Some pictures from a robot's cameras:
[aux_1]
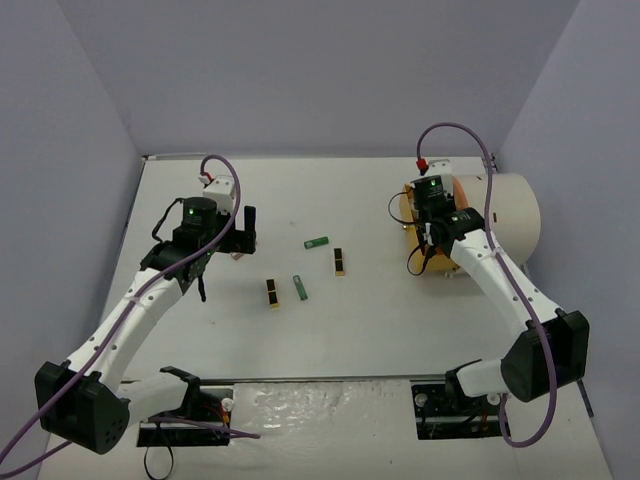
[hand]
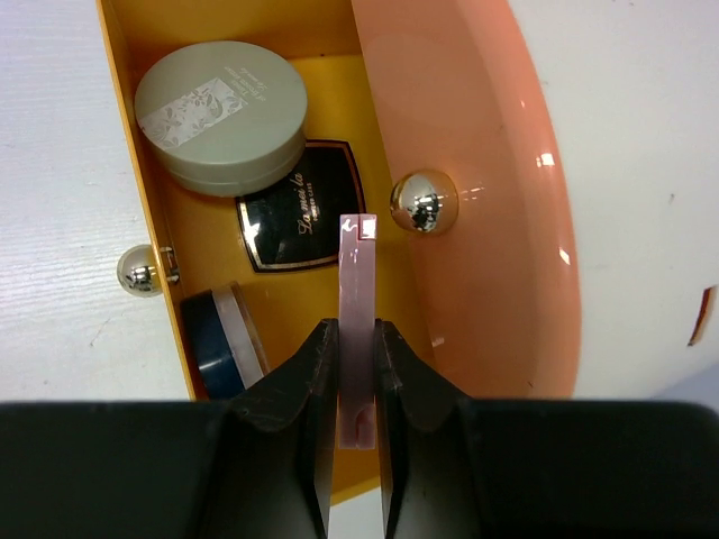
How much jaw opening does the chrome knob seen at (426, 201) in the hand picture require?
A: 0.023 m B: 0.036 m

A

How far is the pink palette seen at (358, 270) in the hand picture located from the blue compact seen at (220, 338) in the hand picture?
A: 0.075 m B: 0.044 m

A

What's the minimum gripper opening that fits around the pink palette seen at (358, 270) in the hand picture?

0.010 m.

